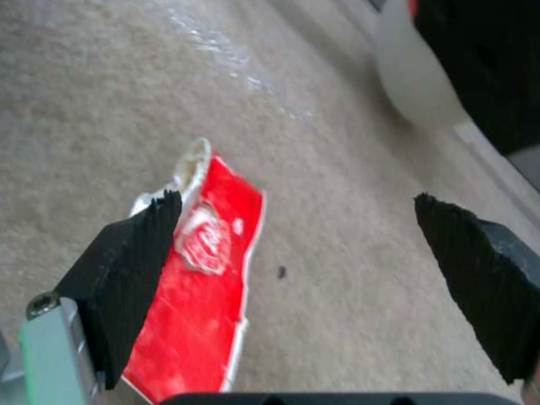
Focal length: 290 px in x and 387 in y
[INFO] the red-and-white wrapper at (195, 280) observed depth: 184 mm
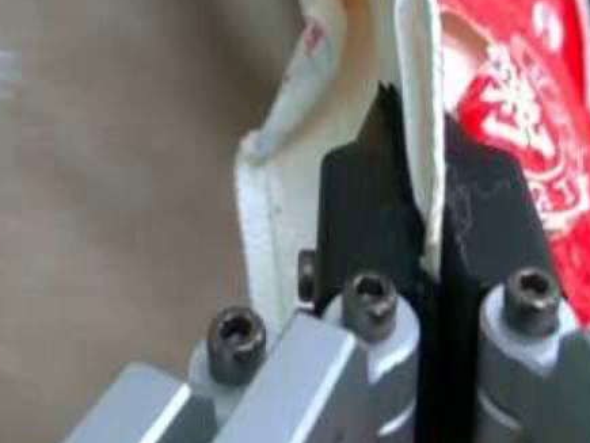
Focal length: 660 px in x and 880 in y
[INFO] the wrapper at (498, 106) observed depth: 153 mm
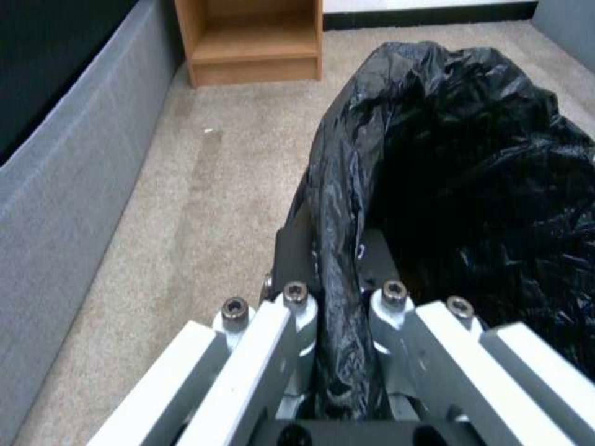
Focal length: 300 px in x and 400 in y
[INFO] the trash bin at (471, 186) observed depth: 179 mm
